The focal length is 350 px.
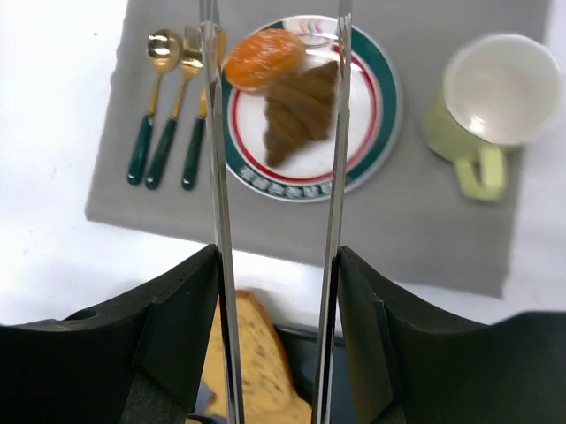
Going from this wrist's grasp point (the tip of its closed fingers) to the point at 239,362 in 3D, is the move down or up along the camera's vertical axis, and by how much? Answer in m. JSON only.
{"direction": "down", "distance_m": 0.122}

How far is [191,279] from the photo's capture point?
10.8 centimetres

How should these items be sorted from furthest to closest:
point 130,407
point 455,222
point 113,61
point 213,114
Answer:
point 113,61 → point 213,114 → point 455,222 → point 130,407

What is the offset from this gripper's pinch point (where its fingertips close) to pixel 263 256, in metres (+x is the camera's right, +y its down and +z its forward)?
(-0.024, 0.033, 0.232)

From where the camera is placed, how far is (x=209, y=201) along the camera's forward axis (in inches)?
15.20

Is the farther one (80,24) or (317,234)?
(80,24)

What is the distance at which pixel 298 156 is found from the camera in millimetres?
374

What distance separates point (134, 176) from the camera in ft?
1.29

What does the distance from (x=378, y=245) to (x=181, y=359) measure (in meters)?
0.28

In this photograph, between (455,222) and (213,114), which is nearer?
(455,222)

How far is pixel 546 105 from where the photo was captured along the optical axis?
247 mm

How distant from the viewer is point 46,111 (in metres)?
0.43

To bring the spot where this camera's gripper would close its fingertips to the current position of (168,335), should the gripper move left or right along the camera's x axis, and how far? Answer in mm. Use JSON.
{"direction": "left", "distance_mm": 26}

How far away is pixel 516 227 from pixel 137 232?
0.41 m

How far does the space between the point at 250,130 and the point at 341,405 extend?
1.007ft

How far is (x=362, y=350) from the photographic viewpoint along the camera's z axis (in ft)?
0.31

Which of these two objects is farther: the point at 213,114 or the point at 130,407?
the point at 213,114

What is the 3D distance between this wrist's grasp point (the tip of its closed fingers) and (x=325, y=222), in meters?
0.22

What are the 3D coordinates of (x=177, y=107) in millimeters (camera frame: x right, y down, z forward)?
(-132, -118, 400)

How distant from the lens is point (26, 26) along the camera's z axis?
1.467 ft

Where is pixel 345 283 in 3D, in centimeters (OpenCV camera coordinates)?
(1.9, 2.6, 12.3)

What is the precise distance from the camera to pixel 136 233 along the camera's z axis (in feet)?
1.33

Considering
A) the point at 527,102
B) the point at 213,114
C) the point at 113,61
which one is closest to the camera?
the point at 527,102

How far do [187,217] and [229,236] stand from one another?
54 millimetres

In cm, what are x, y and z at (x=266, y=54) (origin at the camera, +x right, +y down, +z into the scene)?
(-2.4, -15.2, 33.9)

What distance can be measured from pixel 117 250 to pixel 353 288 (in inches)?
14.74

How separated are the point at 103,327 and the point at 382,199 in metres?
0.33
